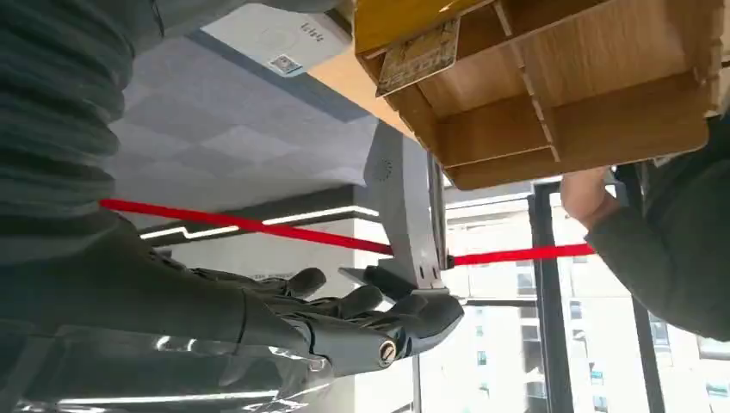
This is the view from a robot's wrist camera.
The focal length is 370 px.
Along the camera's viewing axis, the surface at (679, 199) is 711 mm out.
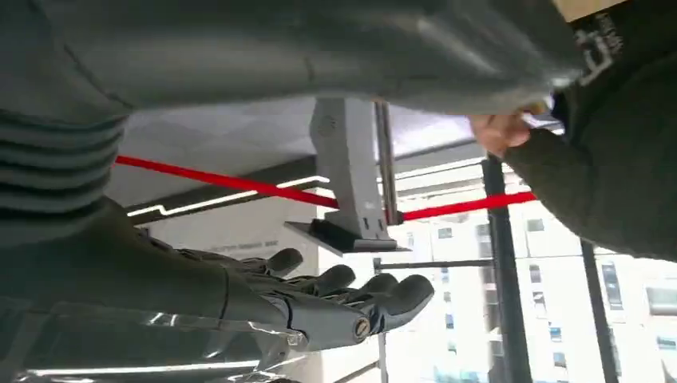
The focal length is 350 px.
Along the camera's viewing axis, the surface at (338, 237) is 1269 mm out.
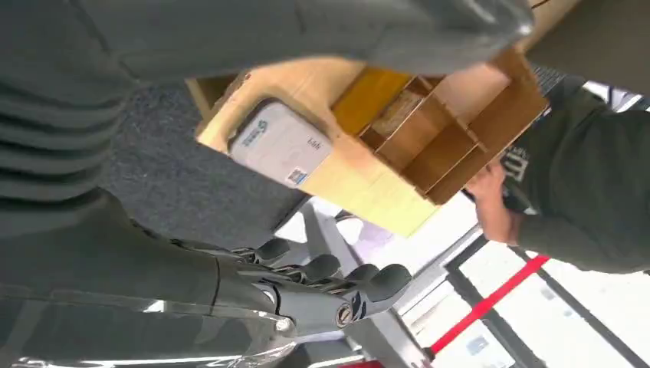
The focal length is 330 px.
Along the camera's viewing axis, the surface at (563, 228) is 824 mm out.
